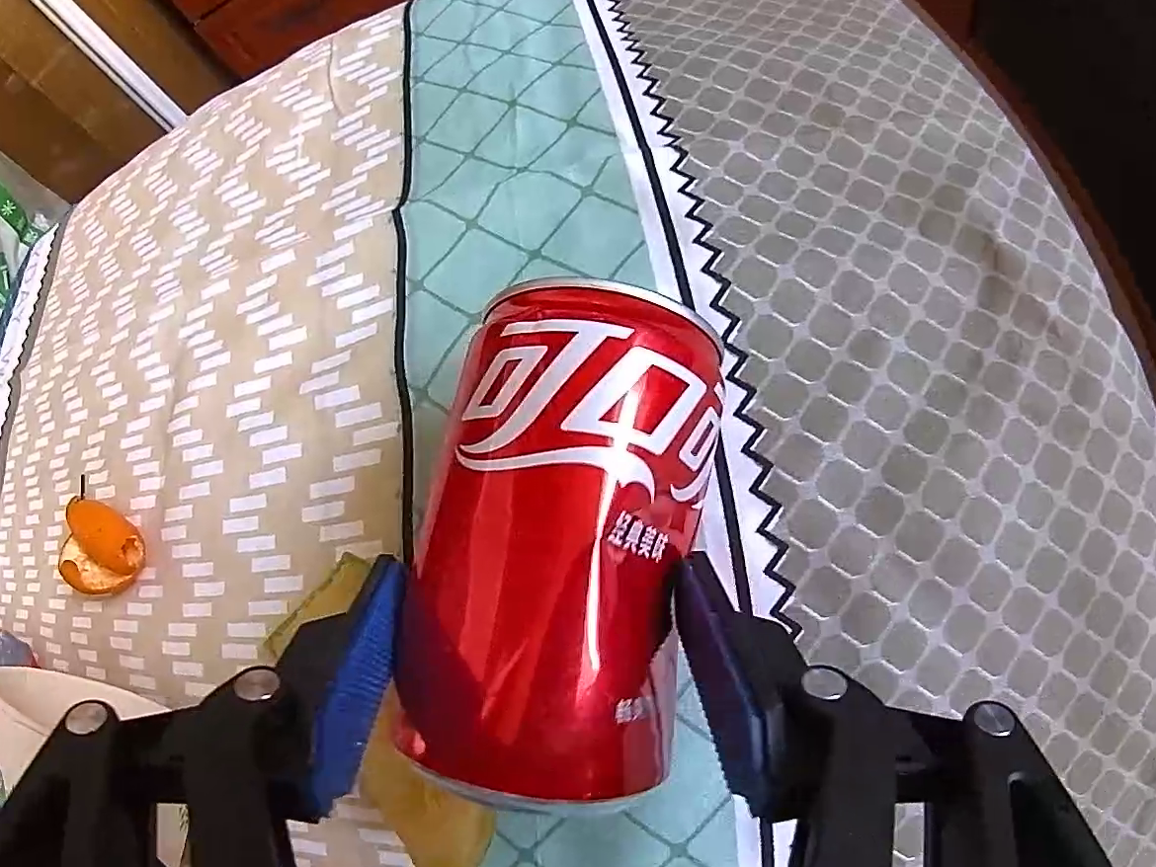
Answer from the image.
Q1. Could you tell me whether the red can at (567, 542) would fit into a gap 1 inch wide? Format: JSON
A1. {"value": false}

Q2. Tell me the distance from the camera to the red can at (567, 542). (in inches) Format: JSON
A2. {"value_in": 3.7}

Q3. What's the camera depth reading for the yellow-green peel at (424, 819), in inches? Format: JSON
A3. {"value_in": 4.7}

